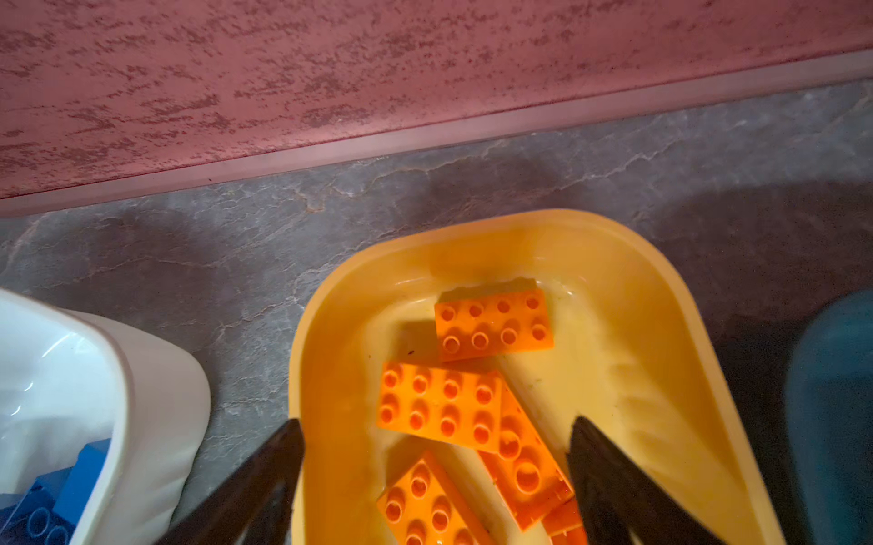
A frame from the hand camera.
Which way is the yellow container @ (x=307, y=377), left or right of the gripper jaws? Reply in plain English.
To bring the tool in line with the yellow container @ (x=307, y=377), nudge it left.
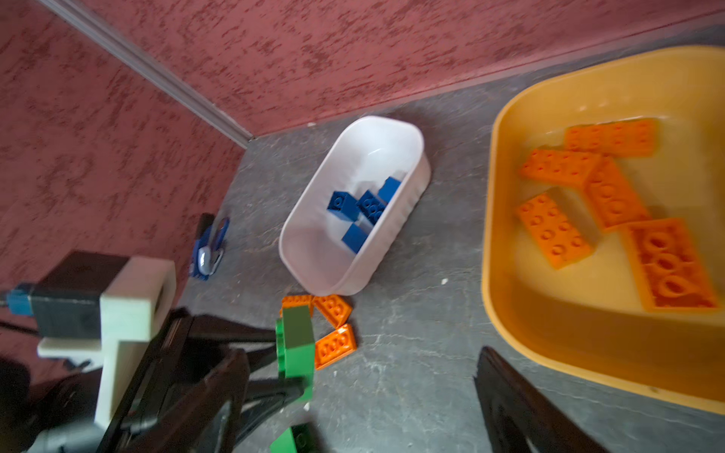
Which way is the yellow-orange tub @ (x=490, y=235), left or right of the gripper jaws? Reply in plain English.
To bring the tool in line with the yellow-orange tub @ (x=490, y=235), nudge it right.
